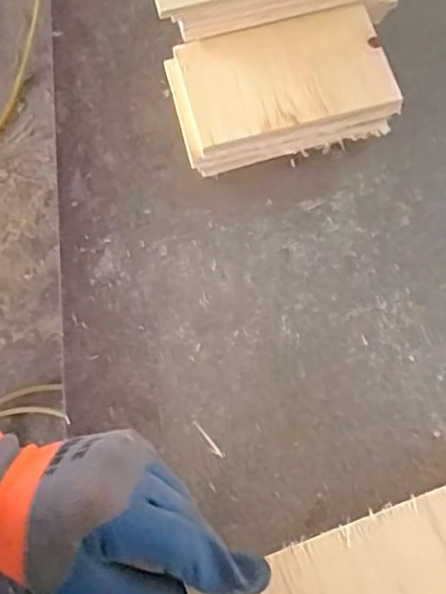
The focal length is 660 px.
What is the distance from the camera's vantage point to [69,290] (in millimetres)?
606

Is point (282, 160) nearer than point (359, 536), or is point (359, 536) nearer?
point (359, 536)

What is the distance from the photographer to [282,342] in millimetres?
577

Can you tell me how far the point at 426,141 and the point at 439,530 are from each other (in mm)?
428

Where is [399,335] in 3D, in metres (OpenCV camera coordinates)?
(0.153, 0.034, 0.581)

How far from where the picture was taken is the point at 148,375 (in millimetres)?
573

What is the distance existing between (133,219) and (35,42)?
121.8 cm

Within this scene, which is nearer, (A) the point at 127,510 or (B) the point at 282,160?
(A) the point at 127,510

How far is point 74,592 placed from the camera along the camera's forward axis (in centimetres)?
32.1

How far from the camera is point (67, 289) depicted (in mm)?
607

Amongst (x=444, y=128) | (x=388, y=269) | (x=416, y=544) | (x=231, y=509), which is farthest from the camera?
(x=444, y=128)

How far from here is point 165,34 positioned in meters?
0.691

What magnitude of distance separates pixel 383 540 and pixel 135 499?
136 millimetres

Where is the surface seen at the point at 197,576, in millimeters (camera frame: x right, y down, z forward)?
(-12, 135, 312)

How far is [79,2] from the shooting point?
0.728 m

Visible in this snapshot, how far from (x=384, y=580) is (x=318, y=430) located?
213mm

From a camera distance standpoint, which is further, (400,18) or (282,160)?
(400,18)

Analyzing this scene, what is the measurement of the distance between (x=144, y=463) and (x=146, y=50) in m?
0.494

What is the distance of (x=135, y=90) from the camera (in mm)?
682

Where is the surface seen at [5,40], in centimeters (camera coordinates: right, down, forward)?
(-54.6, -64.3, 166.3)

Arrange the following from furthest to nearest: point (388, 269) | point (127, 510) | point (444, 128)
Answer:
point (444, 128) → point (388, 269) → point (127, 510)

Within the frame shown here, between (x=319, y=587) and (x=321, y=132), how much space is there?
1.357 ft

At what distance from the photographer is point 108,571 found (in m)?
0.320
